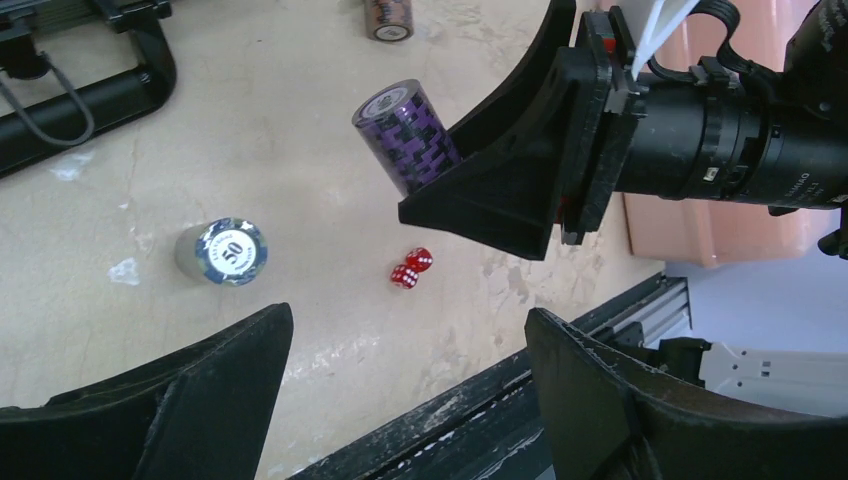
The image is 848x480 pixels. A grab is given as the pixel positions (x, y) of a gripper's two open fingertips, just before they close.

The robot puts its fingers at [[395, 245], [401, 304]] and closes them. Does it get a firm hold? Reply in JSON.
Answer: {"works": true}

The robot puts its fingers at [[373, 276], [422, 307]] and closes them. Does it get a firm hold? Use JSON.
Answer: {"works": false, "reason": "slips"}

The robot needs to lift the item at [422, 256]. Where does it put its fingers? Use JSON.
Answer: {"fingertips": [[395, 251], [420, 283]]}

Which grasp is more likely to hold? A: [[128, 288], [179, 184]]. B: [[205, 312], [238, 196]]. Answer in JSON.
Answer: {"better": "B", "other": "slips"}

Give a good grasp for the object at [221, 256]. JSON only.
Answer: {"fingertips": [[217, 204], [221, 301]]}

